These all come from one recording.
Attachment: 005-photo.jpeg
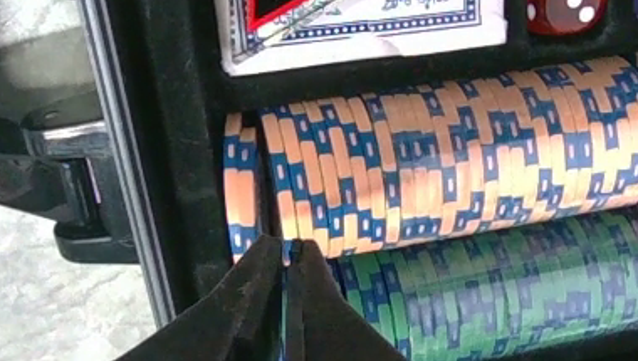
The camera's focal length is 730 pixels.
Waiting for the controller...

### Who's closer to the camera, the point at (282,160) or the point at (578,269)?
the point at (282,160)

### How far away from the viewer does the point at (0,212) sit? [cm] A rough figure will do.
about 20cm

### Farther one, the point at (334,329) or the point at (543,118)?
the point at (543,118)

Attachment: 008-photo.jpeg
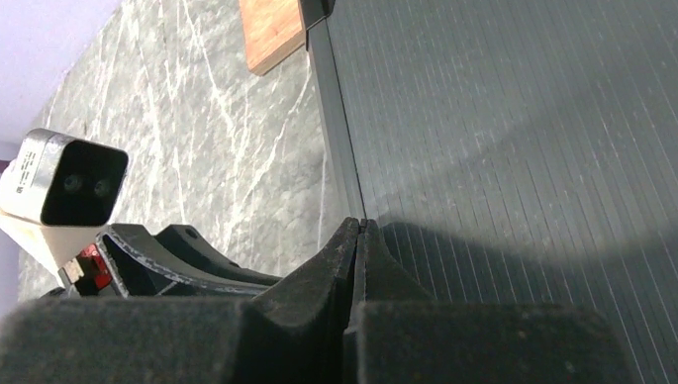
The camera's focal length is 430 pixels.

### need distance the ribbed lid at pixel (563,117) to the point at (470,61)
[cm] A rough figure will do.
about 4cm

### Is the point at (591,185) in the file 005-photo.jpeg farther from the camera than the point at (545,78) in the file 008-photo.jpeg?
yes

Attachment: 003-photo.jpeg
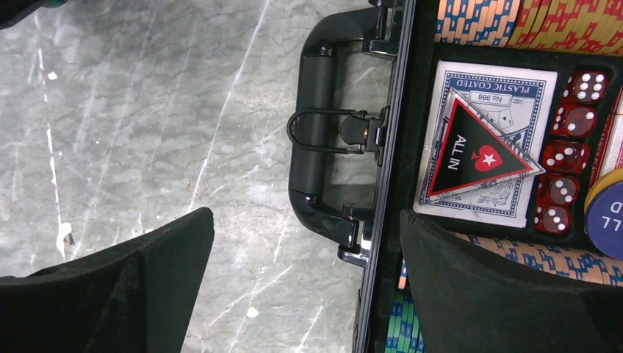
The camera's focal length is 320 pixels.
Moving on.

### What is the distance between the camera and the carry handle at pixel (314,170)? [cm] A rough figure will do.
about 21cm

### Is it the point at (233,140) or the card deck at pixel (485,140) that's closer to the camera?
the card deck at pixel (485,140)

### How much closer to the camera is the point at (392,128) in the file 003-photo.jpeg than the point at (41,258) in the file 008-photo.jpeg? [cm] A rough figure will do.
4cm

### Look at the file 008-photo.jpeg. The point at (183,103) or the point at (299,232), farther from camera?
the point at (183,103)

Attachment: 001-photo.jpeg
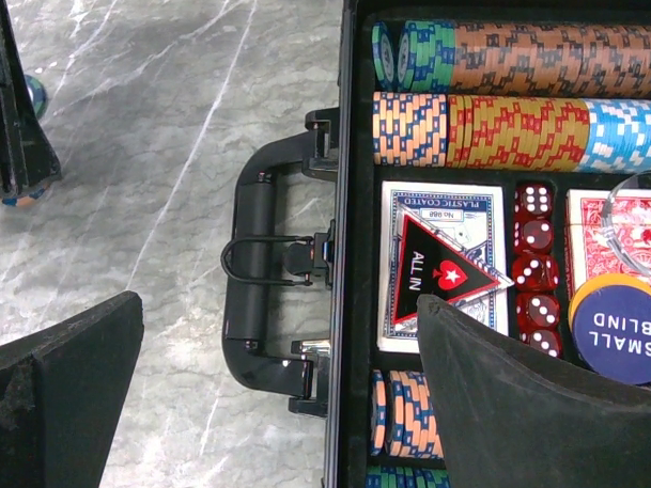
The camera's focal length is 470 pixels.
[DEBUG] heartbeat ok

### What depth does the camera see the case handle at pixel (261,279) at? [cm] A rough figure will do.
about 25cm

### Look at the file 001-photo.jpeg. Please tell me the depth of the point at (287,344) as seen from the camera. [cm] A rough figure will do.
about 26cm

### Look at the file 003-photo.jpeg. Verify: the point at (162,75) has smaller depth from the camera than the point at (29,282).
no

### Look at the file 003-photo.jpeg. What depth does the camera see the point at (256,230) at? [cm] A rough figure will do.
about 25cm

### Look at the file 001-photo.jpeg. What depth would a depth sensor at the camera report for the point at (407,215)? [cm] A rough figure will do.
about 25cm

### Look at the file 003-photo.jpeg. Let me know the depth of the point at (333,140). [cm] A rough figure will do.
about 22cm

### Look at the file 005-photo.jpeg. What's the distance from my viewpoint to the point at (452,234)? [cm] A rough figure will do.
about 18cm

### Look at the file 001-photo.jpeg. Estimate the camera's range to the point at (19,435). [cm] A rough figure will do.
about 8cm

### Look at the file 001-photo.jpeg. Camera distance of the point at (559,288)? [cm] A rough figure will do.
about 25cm

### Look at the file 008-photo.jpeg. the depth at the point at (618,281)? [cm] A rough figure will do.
about 10cm

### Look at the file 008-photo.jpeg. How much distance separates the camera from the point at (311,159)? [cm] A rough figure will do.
about 32cm

